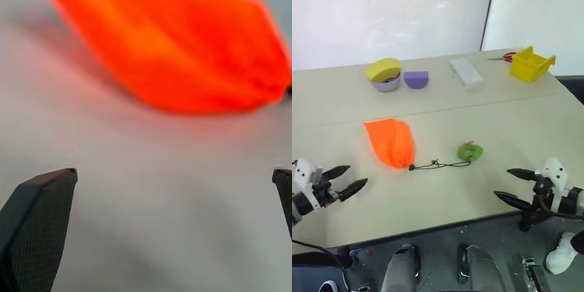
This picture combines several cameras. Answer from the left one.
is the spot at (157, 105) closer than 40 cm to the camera Yes.
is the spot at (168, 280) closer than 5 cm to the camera No.
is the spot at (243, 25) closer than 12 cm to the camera No.
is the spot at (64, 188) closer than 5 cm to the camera No.
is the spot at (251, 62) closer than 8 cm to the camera No.
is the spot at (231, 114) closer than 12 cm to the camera No.
